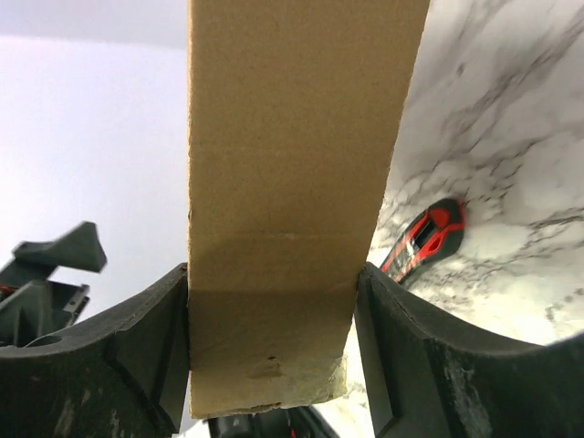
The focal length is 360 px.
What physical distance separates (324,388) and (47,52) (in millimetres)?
927

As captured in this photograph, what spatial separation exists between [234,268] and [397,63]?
0.244 feet

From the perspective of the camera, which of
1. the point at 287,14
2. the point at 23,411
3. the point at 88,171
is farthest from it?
the point at 88,171

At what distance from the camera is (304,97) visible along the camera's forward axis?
0.091 metres

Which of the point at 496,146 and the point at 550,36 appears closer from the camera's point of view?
the point at 550,36

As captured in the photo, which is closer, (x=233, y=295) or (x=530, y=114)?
(x=233, y=295)

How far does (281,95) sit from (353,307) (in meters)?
0.080

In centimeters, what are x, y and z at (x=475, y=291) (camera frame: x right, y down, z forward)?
(13.4, 5.2, 26.3)

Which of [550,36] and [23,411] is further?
[550,36]

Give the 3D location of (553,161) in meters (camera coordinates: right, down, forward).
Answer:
(0.150, -0.035, 0.206)

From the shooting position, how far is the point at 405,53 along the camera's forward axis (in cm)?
9.1

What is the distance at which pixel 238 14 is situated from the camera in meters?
0.079

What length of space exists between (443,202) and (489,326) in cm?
9.5

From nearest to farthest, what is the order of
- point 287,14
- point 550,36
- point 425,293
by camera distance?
point 287,14
point 550,36
point 425,293

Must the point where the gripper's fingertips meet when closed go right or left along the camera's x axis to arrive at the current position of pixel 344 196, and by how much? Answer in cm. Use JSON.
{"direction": "right", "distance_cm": 2.1}

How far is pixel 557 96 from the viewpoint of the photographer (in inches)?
7.89

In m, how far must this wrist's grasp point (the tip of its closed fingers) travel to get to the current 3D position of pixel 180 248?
0.770

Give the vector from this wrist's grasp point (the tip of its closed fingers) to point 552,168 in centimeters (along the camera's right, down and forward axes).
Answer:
(15.6, -5.1, 5.7)

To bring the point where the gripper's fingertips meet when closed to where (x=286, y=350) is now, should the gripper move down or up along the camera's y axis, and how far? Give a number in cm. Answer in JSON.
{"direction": "down", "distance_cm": 2.9}

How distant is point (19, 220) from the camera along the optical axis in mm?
748

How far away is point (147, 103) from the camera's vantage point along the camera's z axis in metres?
0.835

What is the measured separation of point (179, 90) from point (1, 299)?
24.58 inches

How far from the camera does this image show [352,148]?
100 millimetres

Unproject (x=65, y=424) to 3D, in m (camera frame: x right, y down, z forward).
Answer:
(-0.040, 0.035, 0.061)

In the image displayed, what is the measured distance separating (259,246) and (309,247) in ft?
0.053

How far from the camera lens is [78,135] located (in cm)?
78.5

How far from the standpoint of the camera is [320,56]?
0.087 m
